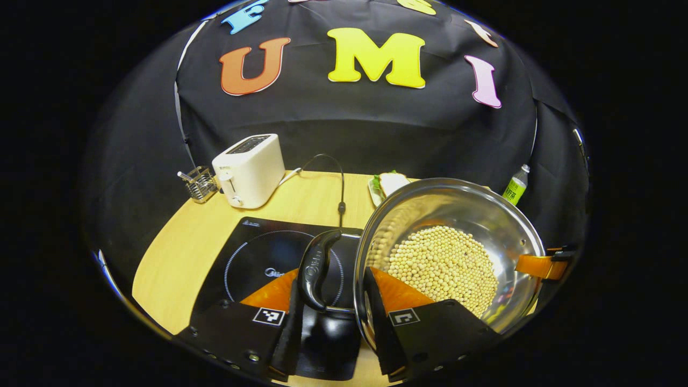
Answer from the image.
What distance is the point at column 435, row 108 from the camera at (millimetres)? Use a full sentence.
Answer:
Along the camera's viewing axis, the point at column 435, row 108 is 478 millimetres out.
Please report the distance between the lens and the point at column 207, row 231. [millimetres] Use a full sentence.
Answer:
The point at column 207, row 231 appears at a camera distance of 326 millimetres.
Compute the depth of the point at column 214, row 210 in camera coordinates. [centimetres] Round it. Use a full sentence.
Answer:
The point at column 214, row 210 sits 39 centimetres from the camera.
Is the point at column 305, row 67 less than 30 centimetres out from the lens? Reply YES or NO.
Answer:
NO
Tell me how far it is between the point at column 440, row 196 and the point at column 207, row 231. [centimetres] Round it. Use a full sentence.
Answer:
Measured in 3D, the distance from the point at column 440, row 196 to the point at column 207, row 231 is 50 centimetres.
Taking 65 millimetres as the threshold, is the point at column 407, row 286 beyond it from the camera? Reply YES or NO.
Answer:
YES
